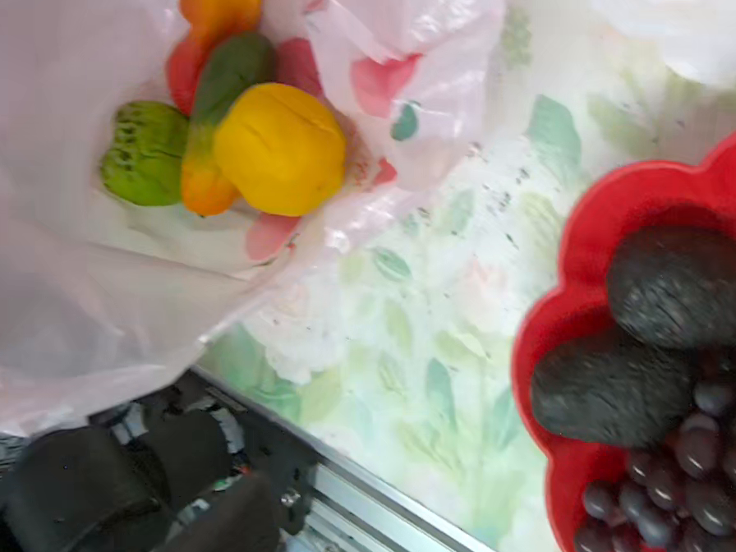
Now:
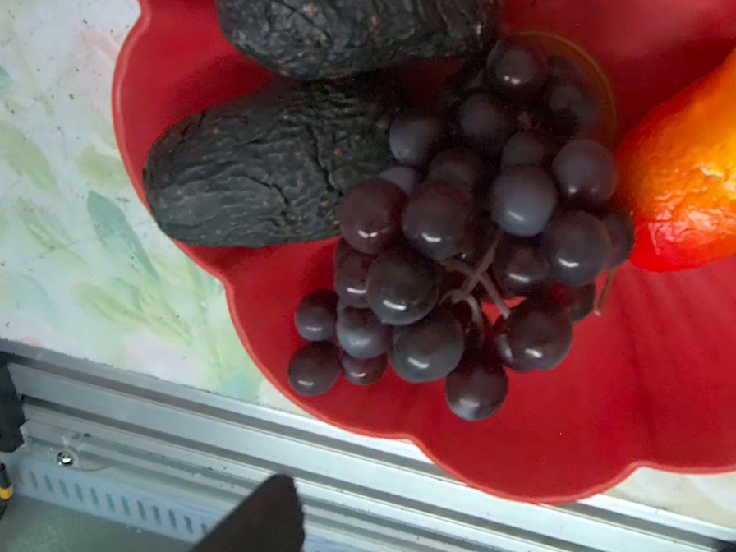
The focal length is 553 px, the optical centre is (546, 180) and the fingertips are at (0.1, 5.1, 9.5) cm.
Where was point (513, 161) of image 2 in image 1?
out of view
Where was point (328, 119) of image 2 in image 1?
[656, 370]
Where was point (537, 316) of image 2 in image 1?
out of view
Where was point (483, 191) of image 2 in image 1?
out of view
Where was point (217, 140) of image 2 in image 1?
[587, 371]
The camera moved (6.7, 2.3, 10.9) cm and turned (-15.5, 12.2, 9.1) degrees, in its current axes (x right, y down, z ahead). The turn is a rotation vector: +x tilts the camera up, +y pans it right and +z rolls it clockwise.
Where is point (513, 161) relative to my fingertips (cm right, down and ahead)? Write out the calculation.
In image 1: out of view, so can't triangulate
Depth ~ 15.4 cm
Right of the camera = (x - centre x) * depth / focal length = (513 - 546) * 15.4 / 553 = -0.9 cm
Down from the camera = (y - centre y) * depth / focal length = (161 - 180) * 15.4 / 553 = -0.5 cm
Offset = (right, down, depth) - fingertips = (-0.9, -0.5, 15.4) - (0.1, 5.1, 9.5) = (-1.0, -5.6, 5.9) cm
If I closed now, would that point be between the fingertips? no
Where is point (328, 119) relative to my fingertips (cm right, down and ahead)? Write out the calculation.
In image 1: (656, 370)
Lens distortion: small
Without the rotation = (656, 370) rotated by (15.5, -12.2, -9.1) degrees = (549, 202)
Disparity in x = 549 - 328 = 221 px
Pixels from centre = 549 - 546 = 3 px
Depth = (focal length * move right - pixels from centre * move ahead) / disparity = (553 * 6.7 - 3 * 10.9) / 221 = (3705.1 - 32.7) / 221 = 3672.4 / 221 = 16.6 cm
Right of the camera = (x - centre x) * depth / focal length = (328 - 546) * 16.6 / 553 = -6.5 cm
Down from the camera = (y - centre y) * depth / focal length = (119 - 180) * 16.6 / 553 = -1.8 cm
Offset = (right, down, depth) - fingertips = (-6.5, -1.8, 16.6) - (0.1, 5.1, 9.5) = (-6.6, -6.9, 7.1) cm
If I closed now, would that point be between the fingertips? no
